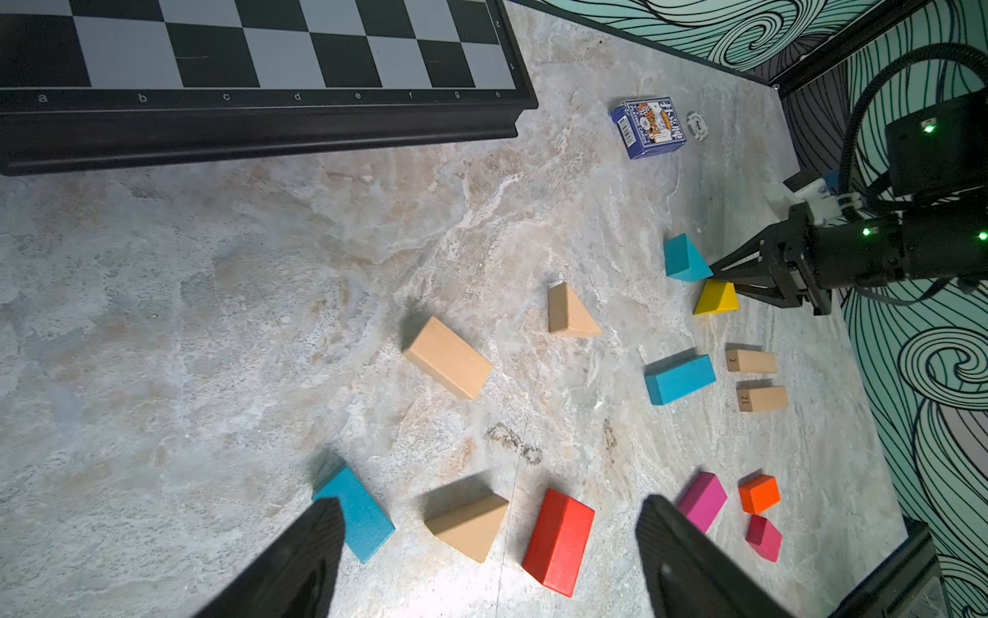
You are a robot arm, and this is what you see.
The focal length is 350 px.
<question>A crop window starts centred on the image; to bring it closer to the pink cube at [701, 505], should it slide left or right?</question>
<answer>right</answer>
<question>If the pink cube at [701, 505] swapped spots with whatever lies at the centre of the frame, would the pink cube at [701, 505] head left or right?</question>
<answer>left</answer>
